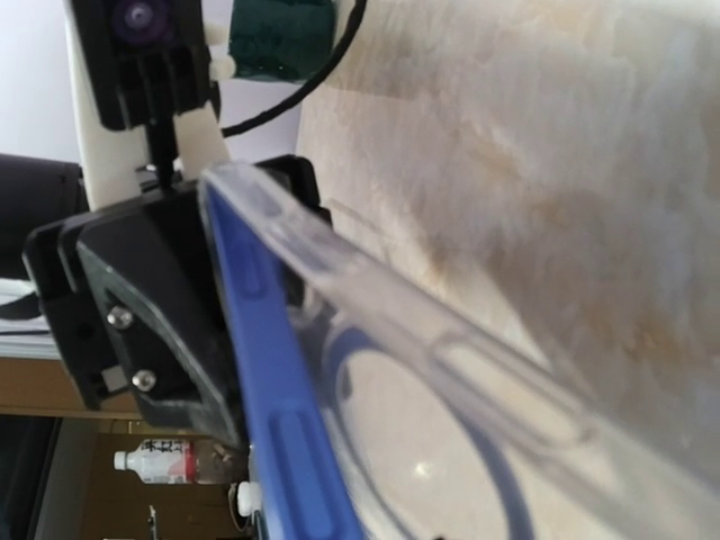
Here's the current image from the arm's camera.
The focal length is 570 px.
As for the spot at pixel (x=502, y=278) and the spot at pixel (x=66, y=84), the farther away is the spot at pixel (x=66, y=84).
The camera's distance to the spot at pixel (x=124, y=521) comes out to 392.0 cm.
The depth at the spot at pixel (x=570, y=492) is 13.5 cm.
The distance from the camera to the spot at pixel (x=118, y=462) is 88.9 cm.
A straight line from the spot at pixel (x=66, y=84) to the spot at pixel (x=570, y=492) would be 65.5 cm long.
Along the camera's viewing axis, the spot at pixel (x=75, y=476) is 396.3 cm out.
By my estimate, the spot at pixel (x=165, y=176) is 18.0 cm from the camera.
